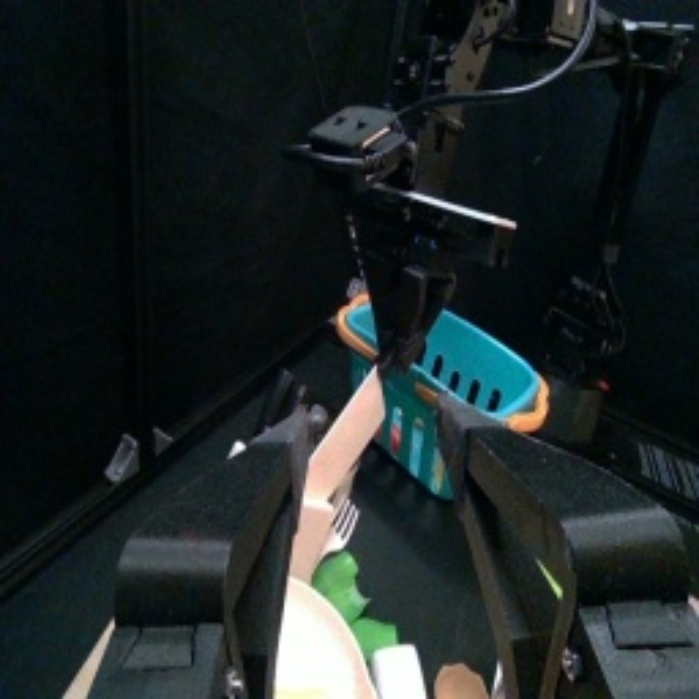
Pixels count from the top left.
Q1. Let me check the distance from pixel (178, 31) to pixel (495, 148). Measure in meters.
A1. 0.602 m

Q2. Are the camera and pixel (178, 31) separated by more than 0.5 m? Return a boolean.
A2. False

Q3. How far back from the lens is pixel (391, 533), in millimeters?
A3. 462 mm

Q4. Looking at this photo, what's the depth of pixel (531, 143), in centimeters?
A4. 77.4 cm

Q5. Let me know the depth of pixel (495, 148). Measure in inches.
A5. 31.6 in

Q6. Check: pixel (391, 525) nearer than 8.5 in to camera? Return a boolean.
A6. False

